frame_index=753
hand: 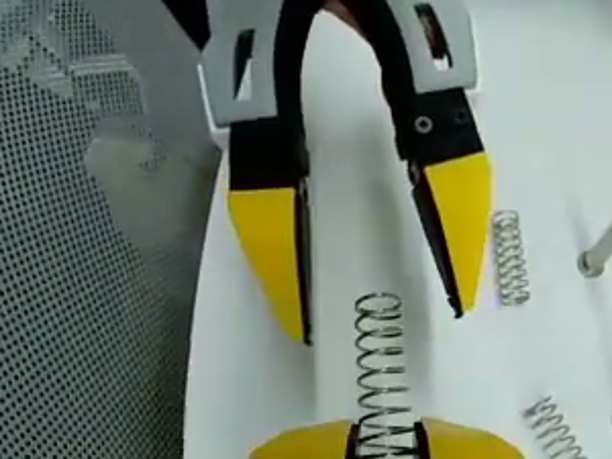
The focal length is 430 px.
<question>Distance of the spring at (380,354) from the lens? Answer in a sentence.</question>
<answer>The range from the camera to the spring at (380,354) is 0.194 metres.</answer>
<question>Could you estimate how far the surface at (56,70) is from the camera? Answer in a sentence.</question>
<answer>From the lens, the surface at (56,70) is about 0.190 metres away.</answer>
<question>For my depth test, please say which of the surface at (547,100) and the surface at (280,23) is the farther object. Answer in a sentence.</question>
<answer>Between the surface at (547,100) and the surface at (280,23), the more distant from the lens is the surface at (547,100).</answer>
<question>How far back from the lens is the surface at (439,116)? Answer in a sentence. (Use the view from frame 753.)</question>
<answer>The distance between the lens and the surface at (439,116) is 0.124 metres.</answer>
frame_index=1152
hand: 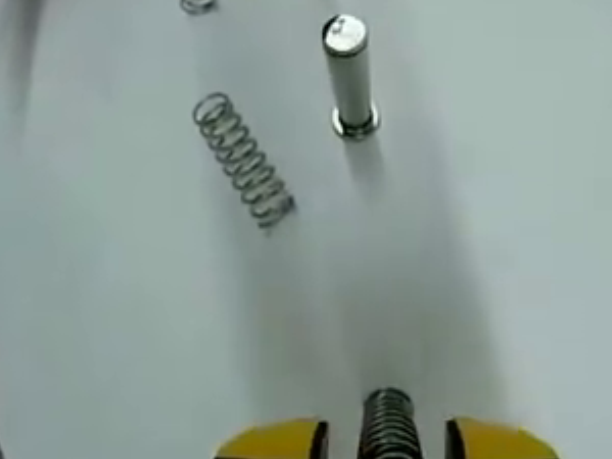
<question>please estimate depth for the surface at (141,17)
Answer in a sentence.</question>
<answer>The surface at (141,17) lies at roughly 0.180 metres from the camera.</answer>
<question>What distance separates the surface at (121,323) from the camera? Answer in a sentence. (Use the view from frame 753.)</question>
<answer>The distance between the lens and the surface at (121,323) is 0.208 metres.</answer>
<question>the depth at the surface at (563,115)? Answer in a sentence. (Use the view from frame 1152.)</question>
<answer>The distance from the camera to the surface at (563,115) is 0.141 metres.</answer>
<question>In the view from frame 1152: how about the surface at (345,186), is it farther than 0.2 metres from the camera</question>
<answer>No</answer>
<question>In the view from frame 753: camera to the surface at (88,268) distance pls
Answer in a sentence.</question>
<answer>In camera coordinates, the surface at (88,268) has a depth of 0.199 metres.</answer>
